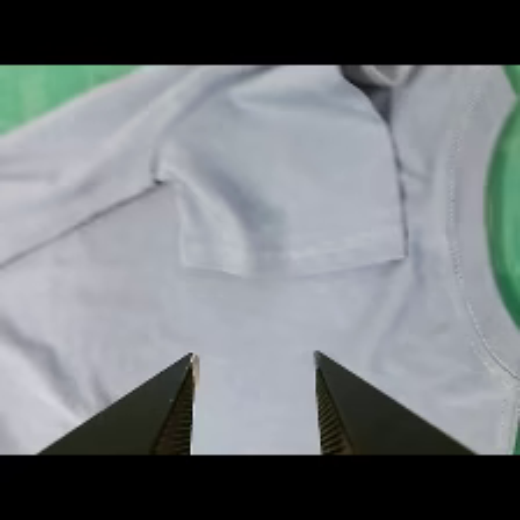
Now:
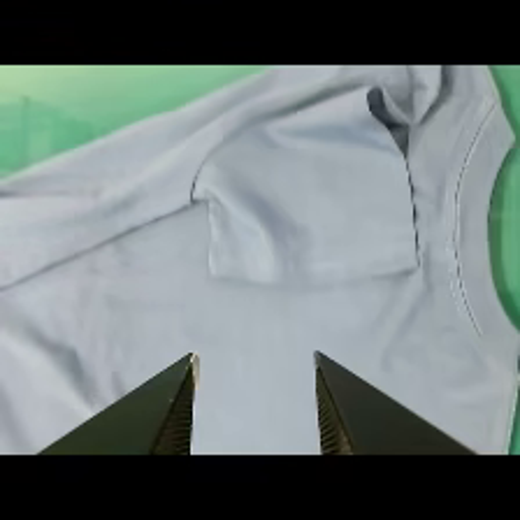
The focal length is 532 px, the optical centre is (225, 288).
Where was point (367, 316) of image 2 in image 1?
[353, 311]
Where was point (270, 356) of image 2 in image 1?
[251, 353]
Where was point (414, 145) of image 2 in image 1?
[398, 110]
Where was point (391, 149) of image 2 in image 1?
[372, 118]
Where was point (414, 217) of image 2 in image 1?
[401, 198]
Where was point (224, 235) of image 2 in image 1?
[191, 222]
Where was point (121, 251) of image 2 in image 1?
[86, 241]
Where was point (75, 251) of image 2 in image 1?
[38, 242]
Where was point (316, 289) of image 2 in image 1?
[296, 281]
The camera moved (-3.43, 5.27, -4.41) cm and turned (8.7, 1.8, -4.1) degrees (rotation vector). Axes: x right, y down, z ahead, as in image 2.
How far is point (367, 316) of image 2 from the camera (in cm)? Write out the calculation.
Match in image 1: (353, 311)
Lens distortion: small
Without the rotation = (353, 311) rotated by (-8.7, -1.8, 4.1) degrees = (333, 401)
Disparity in y = 401 - 316 = 85 px
Pixels from centre = 401 - 288 = 113 px
Depth = (focal length · move down - pixels from centre · move ahead) / disparity = (532 · 5.27 - 113 · (-4.41)) / 85 = (2803.64 - (-498.33)) / 85 = 3301.97 / 85 = 38.8 cm
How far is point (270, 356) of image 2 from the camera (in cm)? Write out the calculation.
Match in image 1: (251, 353)
Lens distortion: small
Without the rotation = (251, 353) rotated by (-8.7, -1.8, 4.1) degrees = (227, 438)
Disparity in y = 438 - 356 = 82 px
Pixels from centre = 438 - 288 = 150 px
Depth = (focal length · move down - pixels from centre · move ahead) / disparity = (532 · 5.27 - 150 · (-4.41)) / 82 = (2803.64 - (-661.5)) / 82 = 3465.14 / 82 = 42.3 cm
